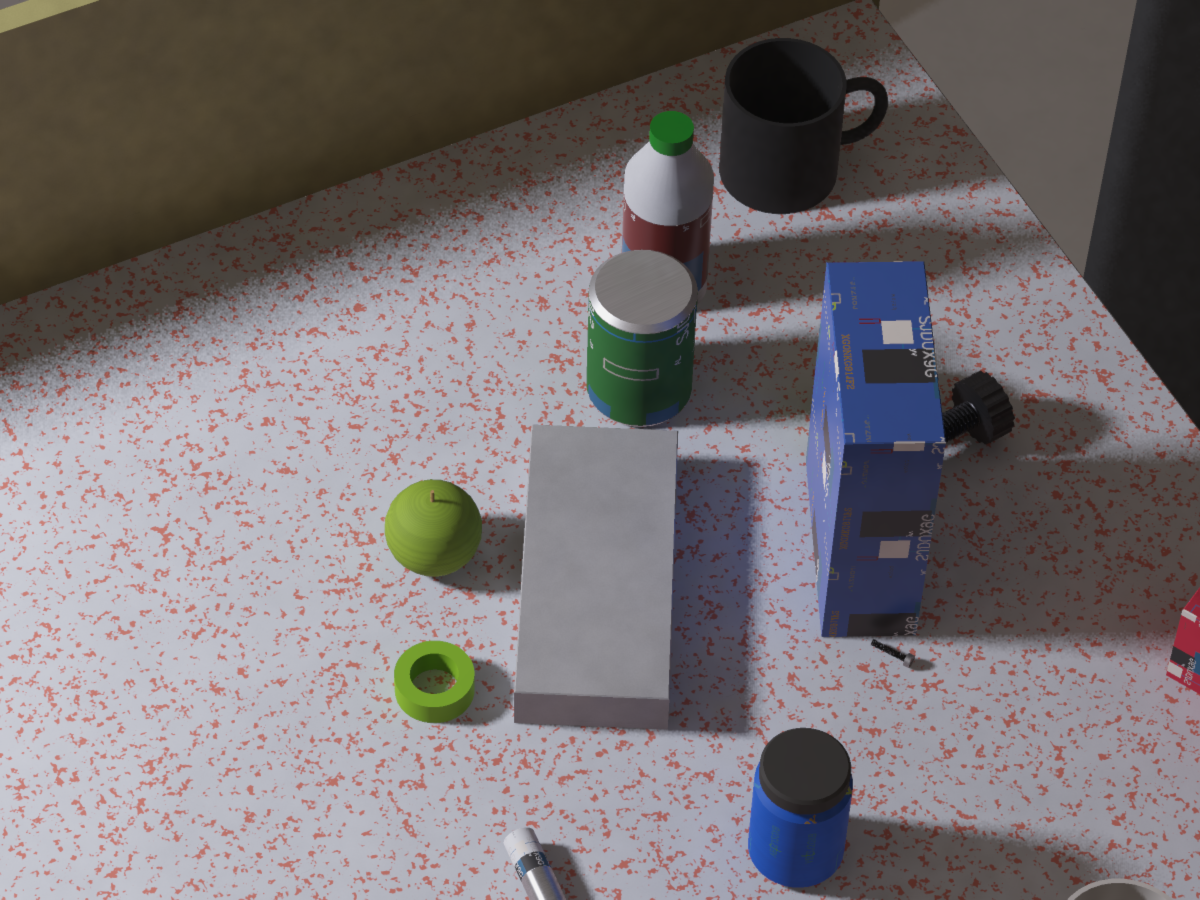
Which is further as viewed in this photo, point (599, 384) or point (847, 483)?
point (599, 384)

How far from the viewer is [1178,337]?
3101 millimetres

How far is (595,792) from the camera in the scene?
2.317 metres

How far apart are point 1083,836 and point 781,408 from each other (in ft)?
1.287

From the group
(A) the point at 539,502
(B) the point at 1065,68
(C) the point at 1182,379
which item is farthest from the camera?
(B) the point at 1065,68

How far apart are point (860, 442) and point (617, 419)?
30.6 cm

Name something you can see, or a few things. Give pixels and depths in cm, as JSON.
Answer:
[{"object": "mug", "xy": [788, 124], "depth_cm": 255.0}, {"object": "can", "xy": [641, 337], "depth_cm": 241.8}]

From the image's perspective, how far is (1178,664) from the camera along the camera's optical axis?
2.363 meters

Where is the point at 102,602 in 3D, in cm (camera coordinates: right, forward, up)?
(-33.2, 240.1, -10.2)

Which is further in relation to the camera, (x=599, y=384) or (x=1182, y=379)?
(x=1182, y=379)

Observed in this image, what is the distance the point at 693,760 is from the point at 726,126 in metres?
0.507

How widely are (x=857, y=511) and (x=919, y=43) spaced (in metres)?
1.826

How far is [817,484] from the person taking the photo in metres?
2.403

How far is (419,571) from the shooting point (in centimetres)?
239.4

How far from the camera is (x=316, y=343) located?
8.336 ft

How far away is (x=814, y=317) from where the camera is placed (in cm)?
256.4

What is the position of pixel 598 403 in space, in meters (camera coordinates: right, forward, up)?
(-0.001, 2.497, 0.032)

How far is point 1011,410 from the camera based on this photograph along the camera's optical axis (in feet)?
8.102
